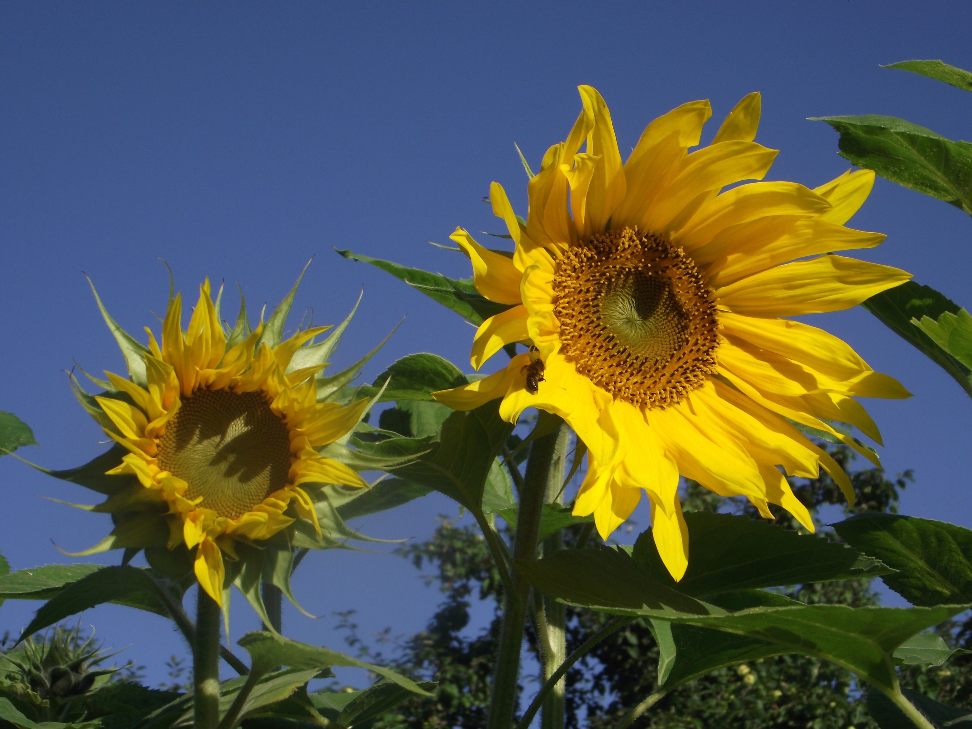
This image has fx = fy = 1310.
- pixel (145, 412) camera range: 0.610 m.
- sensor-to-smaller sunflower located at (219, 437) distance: 0.627 m.
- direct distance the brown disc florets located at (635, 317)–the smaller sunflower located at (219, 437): 0.229 m.
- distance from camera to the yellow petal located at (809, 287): 0.671 m.
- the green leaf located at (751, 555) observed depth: 0.634 m.
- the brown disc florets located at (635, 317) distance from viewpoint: 0.702 m.
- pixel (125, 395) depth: 0.610 m.
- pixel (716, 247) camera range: 0.687 m.
